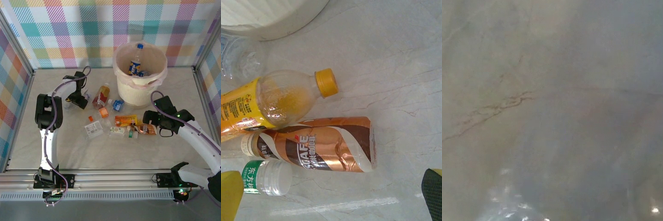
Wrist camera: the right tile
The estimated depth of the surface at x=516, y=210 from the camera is 10.7 cm.
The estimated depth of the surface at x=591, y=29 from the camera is 7.7 cm.
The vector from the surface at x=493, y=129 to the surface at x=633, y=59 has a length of 4.4 cm.
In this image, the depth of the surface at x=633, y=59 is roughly 7.8 cm.
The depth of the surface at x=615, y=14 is 7.5 cm.
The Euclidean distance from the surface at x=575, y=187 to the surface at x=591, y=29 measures 4.5 cm.
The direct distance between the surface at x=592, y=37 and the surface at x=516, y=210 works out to 6.0 cm.
